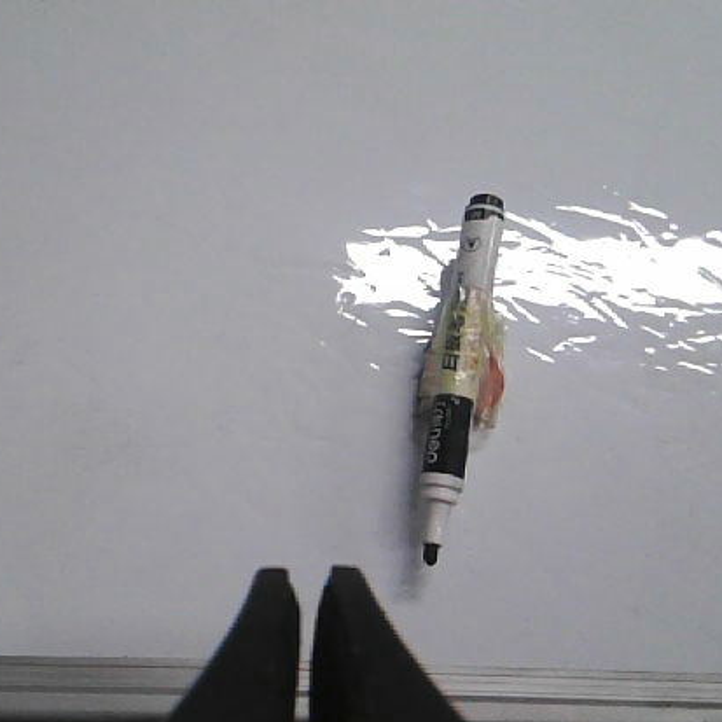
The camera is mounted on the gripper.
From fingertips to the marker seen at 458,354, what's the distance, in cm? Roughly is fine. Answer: 20 cm
